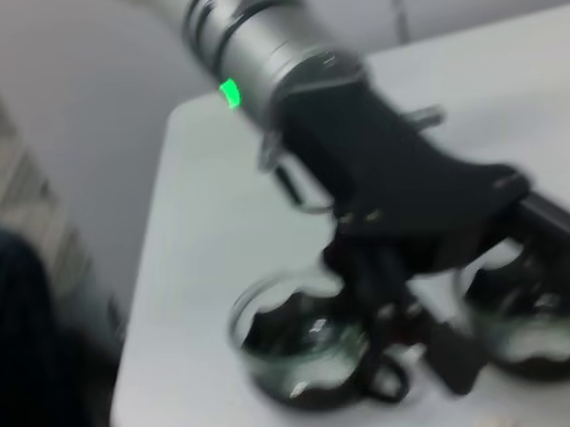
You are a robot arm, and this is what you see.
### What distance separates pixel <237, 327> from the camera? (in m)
roughly 0.447 meters

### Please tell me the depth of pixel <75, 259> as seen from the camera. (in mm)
roughly 1927 millimeters

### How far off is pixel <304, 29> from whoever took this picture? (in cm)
roughly 36.6 centimeters

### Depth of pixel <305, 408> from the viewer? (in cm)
roughly 40.8 centimeters

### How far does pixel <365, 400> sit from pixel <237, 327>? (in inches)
roughly 3.2 inches

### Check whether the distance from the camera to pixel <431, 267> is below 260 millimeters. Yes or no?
no

